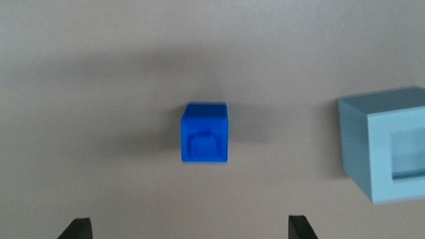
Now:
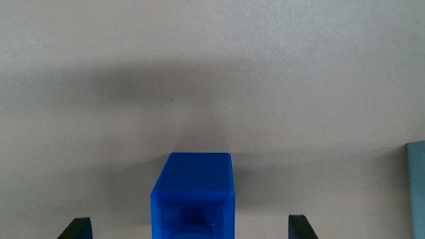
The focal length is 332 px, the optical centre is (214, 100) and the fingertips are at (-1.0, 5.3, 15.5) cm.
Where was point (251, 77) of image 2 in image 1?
[240, 55]
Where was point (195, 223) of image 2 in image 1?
[205, 136]
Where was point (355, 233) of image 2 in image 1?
[305, 157]
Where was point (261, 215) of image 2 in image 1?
[244, 143]
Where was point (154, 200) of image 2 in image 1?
[183, 124]
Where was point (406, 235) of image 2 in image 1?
[337, 158]
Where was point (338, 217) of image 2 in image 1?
[294, 146]
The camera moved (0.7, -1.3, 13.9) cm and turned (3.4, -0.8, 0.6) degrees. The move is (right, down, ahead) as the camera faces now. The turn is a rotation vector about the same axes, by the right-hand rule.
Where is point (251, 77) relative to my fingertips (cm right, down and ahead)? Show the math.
Same point in image 1: (240, 55)
Lens distortion: small
Without the rotation = (240, 55) rotated by (-3.4, 0.8, -0.6) degrees = (244, 75)
Parallax in x = 244 − 251 = -7 px, too small to triangulate
Depth ≈ 23.6 cm
Right of the camera = (x − centre x) × depth ÷ focal length = (251 − 214) × 23.6 ÷ 332 = 2.6 cm
Down from the camera = (y − centre y) × depth ÷ focal length = (77 − 100) × 23.6 ÷ 332 = -1.6 cm
From the fingertips = (right, down, depth) − fingertips = (2.6, -1.6, 23.6) − (-1.0, 5.3, 15.5) = (3.6, -6.9, 8.1) cm
Would the fingertips close on that exact spot? no
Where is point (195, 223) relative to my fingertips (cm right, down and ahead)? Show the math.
Same point in image 1: (205, 136)
Lens distortion: small
Without the rotation = (205, 136) rotated by (-3.4, 0.8, -0.6) degrees = (210, 156)
Parallax in y = 156 − 223 = -67 px
Pixels from centre = 156 − 100 = 56 px
Depth = (focal length × move down − pixels from centre × move ahead) ÷ parallax = (332 × (-1.3) − 56 × 13.9) ÷ (-67) = (-431.6 − 778.4) ÷ (-67) = -1210 ÷ (-67) = 18.1 cm
Right of the camera = (x − centre x) × depth ÷ focal length = (195 − 214) × 18.1 ÷ 332 = -1.0 cm
Down from the camera = (y − centre y) × depth ÷ focal length = (223 − 100) × 18.1 ÷ 332 = 6.7 cm
From the fingertips = (right, down, depth) − fingertips = (-1.0, 6.7, 18.1) − (-1.0, 5.3, 15.5) = (0.0, 1.4, 2.6) cm
Would the fingertips close on that exact spot? no
